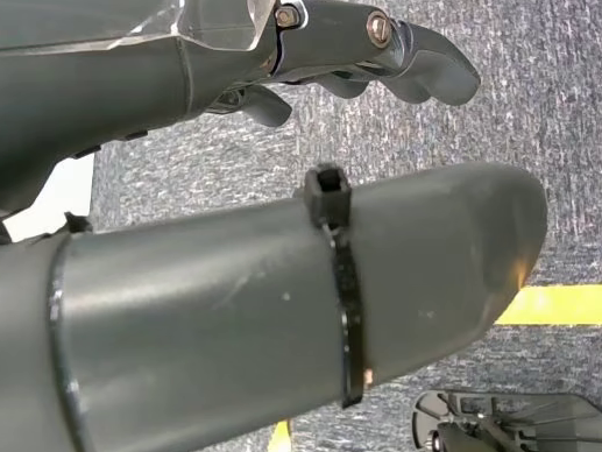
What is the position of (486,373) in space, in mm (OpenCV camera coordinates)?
(215, 171, 568)

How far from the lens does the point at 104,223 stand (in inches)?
43.18

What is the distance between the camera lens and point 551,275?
53.7cm

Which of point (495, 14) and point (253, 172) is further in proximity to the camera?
point (253, 172)

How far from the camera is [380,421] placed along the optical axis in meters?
0.649

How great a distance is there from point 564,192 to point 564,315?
0.442 feet

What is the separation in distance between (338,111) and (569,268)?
0.389 m

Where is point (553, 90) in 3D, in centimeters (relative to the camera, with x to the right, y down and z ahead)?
(29.3, -15.7, 55.2)

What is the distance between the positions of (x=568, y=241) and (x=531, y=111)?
0.159m

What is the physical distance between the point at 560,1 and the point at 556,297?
13.56 inches

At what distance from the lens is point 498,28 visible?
0.598 meters

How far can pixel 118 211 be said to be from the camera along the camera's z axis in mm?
1069

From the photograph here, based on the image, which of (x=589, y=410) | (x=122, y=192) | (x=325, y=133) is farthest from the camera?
(x=122, y=192)

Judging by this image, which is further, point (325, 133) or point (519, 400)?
point (325, 133)

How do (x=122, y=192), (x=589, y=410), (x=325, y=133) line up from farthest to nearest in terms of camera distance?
1. (x=122, y=192)
2. (x=325, y=133)
3. (x=589, y=410)

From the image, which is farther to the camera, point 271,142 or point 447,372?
point 271,142

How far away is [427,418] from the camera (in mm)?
594

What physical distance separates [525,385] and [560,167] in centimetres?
24.6

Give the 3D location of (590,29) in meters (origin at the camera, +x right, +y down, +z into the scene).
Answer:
(0.328, -0.222, 0.533)

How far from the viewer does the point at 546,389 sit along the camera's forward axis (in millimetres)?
526

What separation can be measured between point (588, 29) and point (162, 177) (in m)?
0.756

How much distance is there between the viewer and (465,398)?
570 mm

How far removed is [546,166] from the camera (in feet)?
1.803
